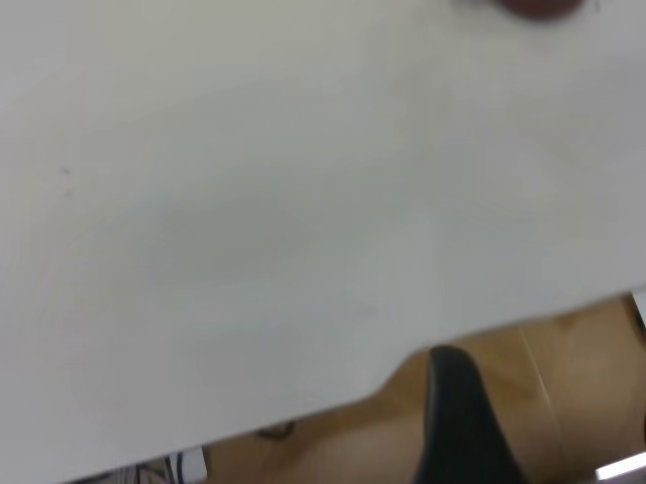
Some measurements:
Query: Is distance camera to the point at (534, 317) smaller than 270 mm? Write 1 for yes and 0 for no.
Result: 0
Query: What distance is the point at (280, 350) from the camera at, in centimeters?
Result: ~45.4 cm
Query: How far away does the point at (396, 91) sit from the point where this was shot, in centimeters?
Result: ~51.9 cm
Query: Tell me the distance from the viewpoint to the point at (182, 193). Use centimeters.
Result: ~49.0 cm
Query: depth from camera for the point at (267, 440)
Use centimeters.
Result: ~132.8 cm
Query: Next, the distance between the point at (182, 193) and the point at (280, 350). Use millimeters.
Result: ~148 mm
